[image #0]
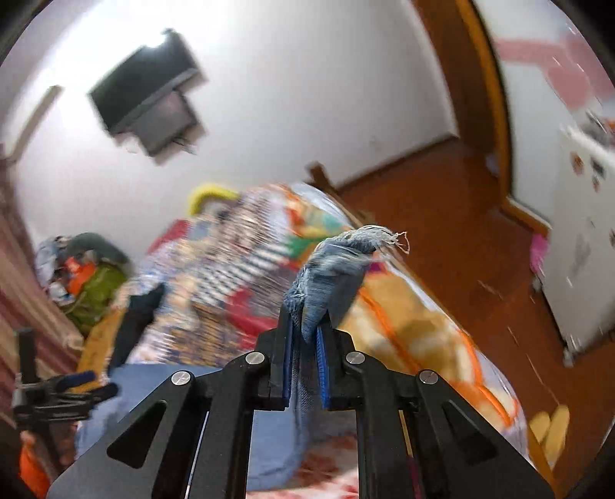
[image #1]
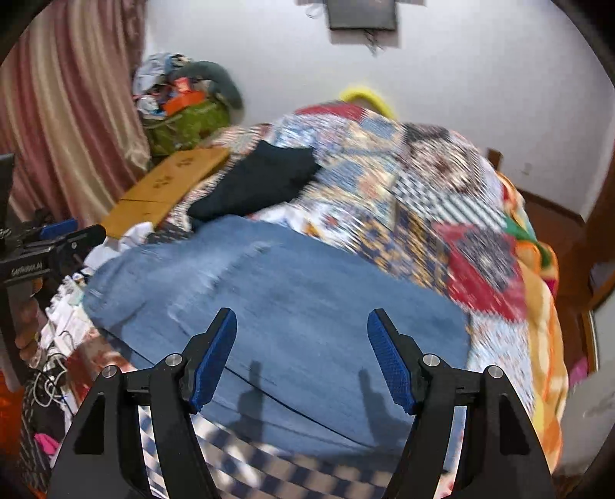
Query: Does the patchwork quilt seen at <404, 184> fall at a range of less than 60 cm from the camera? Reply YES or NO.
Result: YES
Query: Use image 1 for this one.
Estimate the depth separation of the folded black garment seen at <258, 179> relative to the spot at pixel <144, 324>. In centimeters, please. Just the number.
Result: 28.0
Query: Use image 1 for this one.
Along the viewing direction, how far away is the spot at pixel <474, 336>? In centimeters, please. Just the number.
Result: 22.7
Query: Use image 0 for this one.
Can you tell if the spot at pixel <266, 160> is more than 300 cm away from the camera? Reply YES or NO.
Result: NO
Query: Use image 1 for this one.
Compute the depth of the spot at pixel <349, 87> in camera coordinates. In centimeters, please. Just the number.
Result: 119.6
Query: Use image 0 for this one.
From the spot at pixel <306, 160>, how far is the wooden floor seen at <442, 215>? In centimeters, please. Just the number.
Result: 100.0
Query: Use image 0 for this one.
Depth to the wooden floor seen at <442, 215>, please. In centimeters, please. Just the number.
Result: 114.4
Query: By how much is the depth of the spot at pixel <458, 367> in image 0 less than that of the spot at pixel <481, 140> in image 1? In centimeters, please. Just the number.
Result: 86.3
